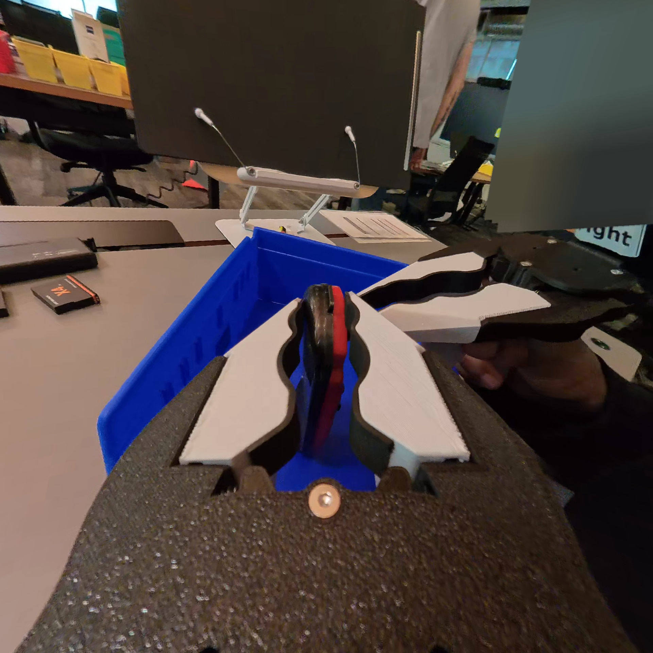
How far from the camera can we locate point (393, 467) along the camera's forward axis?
67 mm

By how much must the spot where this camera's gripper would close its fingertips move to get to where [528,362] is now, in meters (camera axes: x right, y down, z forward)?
(0.134, 0.038, 0.029)

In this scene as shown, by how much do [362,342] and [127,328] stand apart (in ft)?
1.029

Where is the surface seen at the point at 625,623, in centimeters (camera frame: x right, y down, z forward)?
(15.2, 15.1, 13.9)

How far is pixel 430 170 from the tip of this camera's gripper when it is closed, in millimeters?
2966

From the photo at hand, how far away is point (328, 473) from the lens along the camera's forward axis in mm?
231

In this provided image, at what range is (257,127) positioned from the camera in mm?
401

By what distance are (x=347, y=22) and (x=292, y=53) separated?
11.0 centimetres

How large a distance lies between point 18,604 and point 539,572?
24.8 centimetres

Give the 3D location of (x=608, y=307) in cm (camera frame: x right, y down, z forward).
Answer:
(13.9, -0.9, 13.5)

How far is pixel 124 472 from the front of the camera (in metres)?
0.060

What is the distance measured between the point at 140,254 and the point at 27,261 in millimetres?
125

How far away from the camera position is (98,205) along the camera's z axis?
199.9 cm

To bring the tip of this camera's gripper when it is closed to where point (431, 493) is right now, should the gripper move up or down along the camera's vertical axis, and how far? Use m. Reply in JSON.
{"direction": "down", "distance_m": 0.051}

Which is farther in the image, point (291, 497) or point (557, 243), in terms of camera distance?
point (557, 243)

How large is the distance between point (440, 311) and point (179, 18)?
47.2 cm

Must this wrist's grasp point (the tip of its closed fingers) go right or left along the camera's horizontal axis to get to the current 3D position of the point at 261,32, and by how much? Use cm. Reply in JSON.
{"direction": "left", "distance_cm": 8.9}

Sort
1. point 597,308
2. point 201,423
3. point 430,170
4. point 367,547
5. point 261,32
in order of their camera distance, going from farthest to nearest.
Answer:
1. point 430,170
2. point 261,32
3. point 597,308
4. point 201,423
5. point 367,547

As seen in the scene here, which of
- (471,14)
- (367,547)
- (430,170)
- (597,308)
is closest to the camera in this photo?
(367,547)

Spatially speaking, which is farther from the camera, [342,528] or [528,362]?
[528,362]

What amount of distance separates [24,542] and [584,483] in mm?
383

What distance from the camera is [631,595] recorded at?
0.481ft

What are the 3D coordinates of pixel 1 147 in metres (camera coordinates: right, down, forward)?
(-2.951, -1.624, 2.485)

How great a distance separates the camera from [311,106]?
0.430 metres

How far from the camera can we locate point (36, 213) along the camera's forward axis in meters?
0.448

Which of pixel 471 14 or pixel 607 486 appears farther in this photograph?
pixel 471 14

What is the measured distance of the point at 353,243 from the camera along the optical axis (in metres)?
0.664
